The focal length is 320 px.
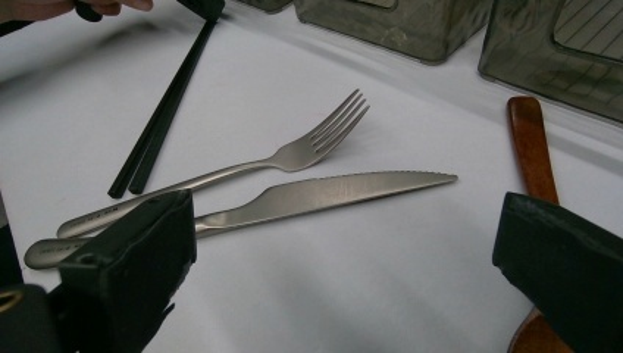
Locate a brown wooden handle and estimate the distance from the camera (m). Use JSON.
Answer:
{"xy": [531, 147], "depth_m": 0.157}

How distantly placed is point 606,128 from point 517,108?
4.1cm

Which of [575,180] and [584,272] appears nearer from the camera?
[584,272]

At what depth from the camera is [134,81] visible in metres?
0.29

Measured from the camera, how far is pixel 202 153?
209 millimetres

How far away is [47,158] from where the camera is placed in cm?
24.1

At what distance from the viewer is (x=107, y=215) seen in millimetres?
186

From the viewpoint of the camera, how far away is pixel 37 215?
0.668 ft

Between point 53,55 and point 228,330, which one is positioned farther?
point 53,55

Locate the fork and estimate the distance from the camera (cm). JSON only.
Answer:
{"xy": [294, 155], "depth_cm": 18.8}

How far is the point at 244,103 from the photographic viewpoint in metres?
0.23

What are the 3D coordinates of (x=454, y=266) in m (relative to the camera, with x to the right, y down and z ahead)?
(0.060, 0.038, 0.134)

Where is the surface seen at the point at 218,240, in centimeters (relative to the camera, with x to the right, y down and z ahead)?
(-4.8, 3.3, 16.5)

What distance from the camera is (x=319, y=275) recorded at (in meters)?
0.14

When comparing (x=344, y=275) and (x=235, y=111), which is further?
(x=235, y=111)

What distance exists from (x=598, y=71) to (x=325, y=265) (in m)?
0.16

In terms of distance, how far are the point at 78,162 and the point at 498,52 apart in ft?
0.95

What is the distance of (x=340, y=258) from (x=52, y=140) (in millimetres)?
255

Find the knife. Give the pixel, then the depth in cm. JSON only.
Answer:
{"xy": [338, 190], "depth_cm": 16.6}

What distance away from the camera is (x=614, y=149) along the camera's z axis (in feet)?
0.50
